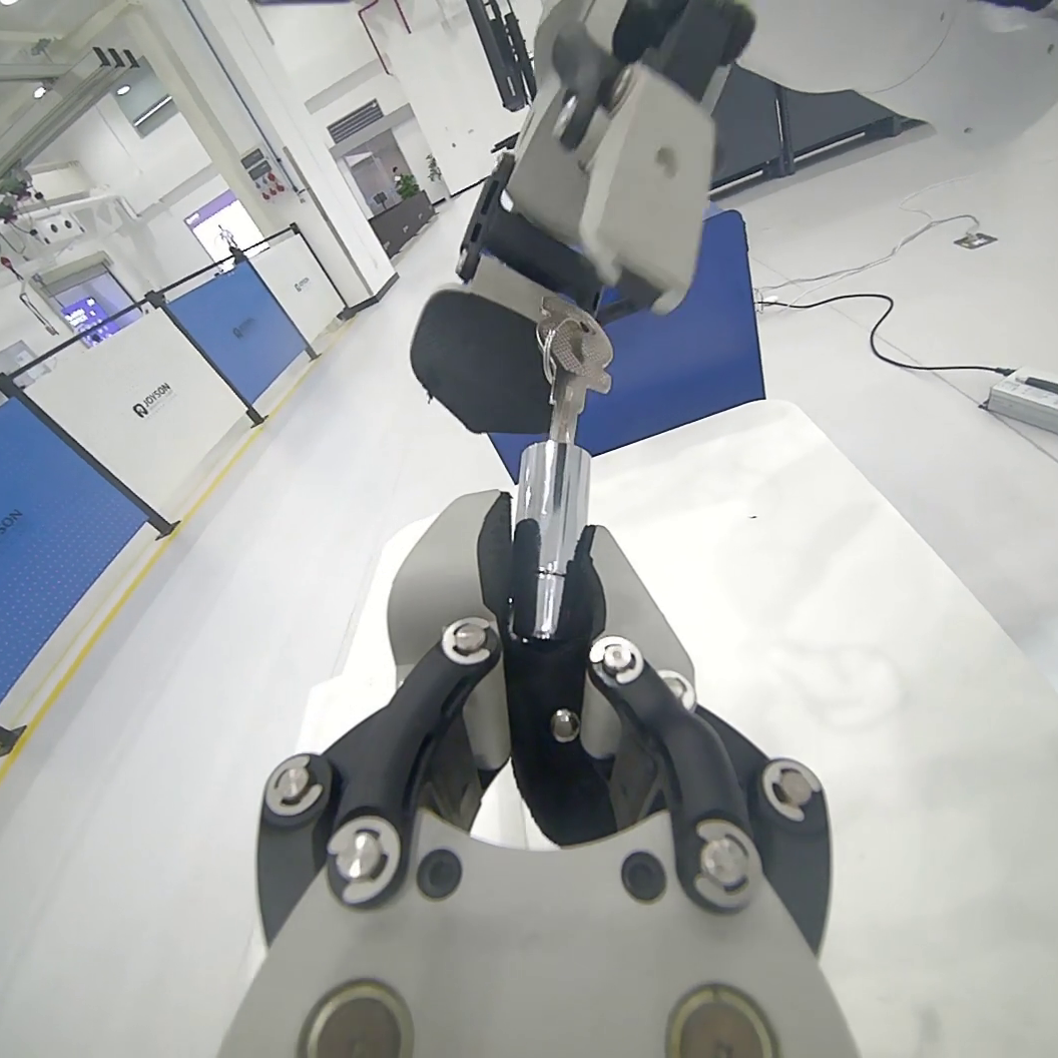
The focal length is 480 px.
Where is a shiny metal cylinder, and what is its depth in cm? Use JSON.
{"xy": [554, 483], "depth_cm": 11.9}
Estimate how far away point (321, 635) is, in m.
1.63
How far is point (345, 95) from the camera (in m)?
5.18
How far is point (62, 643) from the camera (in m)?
2.44
